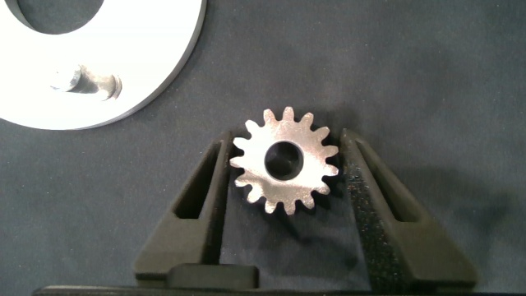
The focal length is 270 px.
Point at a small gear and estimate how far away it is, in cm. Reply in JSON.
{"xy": [288, 188], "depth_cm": 10.5}
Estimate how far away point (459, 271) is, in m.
0.06
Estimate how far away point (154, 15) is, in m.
0.12
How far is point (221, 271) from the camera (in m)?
0.06
